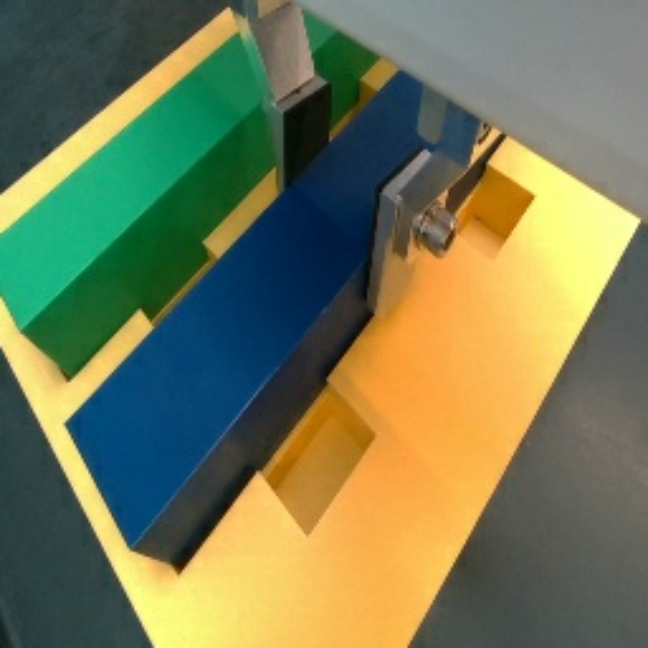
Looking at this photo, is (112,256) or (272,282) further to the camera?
(112,256)

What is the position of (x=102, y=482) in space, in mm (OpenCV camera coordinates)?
(-54, 29, 99)

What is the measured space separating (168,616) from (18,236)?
11.3 cm

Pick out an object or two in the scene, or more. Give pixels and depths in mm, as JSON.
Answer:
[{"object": "yellow board", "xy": [482, 431], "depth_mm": 127}, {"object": "green bar", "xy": [127, 216], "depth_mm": 141}]

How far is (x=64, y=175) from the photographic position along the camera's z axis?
194 millimetres

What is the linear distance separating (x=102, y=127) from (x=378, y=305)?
0.558 feet

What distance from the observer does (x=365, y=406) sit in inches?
5.30

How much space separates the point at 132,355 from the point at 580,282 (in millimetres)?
154

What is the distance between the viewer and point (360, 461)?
12.8 cm

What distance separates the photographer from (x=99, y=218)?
14.2 centimetres

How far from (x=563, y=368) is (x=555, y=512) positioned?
0.053m

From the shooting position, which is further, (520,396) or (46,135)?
(46,135)

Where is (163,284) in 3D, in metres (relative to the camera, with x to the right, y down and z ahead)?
(-0.064, -0.013, 0.164)

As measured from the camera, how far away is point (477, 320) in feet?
0.469

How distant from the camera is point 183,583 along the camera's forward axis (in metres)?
0.119

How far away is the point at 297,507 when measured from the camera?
0.149 meters

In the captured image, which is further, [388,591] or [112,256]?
[112,256]

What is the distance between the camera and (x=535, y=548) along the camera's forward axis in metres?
0.161
